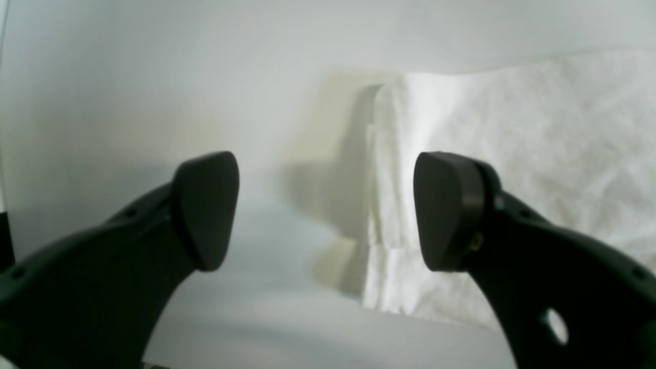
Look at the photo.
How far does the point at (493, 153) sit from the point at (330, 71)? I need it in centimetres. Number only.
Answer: 11.5
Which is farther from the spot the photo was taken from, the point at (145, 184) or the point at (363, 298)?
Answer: point at (145, 184)
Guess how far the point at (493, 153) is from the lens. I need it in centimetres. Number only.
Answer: 16.4
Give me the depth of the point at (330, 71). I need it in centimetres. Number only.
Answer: 18.8
